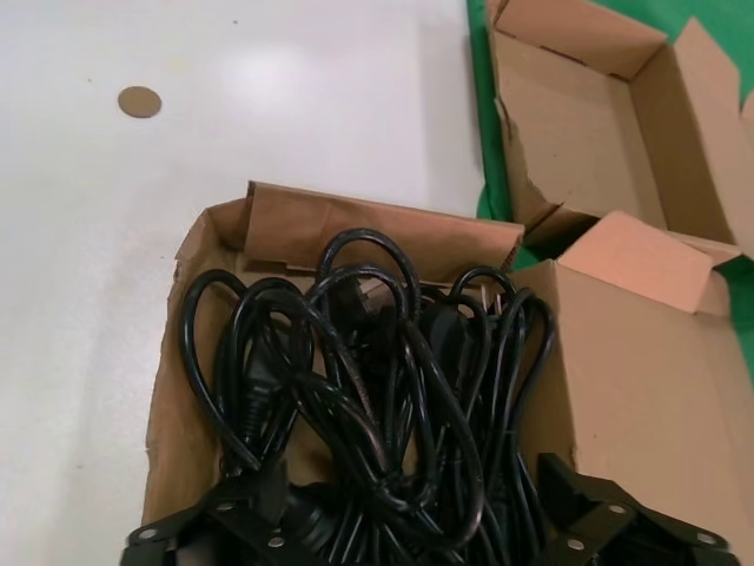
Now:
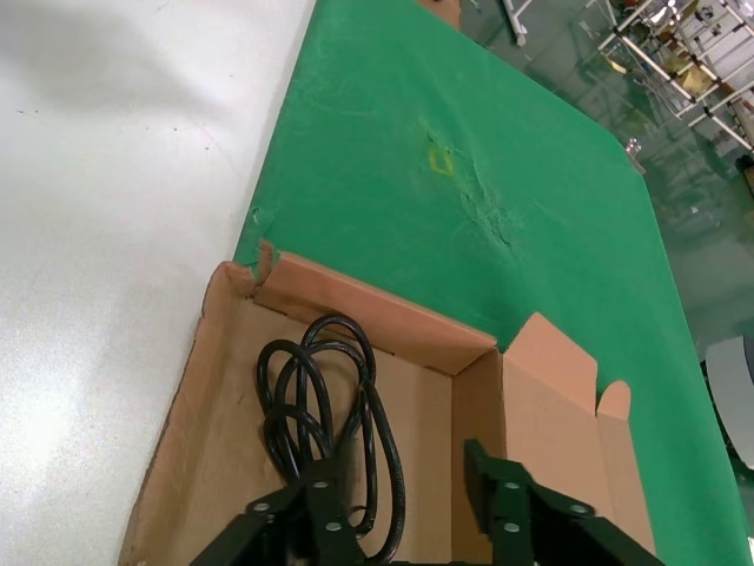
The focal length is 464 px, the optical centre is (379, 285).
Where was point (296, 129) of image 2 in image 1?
out of view
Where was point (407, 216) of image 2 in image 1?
out of view
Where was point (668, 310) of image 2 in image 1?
out of view
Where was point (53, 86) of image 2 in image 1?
out of view
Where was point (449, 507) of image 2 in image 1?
[646, 156]
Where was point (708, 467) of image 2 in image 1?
out of view
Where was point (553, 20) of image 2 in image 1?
out of view
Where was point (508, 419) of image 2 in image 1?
[685, 82]
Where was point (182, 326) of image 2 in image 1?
[455, 46]
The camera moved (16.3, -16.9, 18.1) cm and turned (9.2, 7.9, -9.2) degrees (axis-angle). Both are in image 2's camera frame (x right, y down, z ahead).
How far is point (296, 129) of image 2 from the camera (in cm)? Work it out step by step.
Match in image 1: out of view, so can't triangulate
Depth by eye: about 41.2 cm
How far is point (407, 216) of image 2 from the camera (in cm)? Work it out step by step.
Match in image 1: out of view, so can't triangulate
Depth by eye: about 43.0 cm
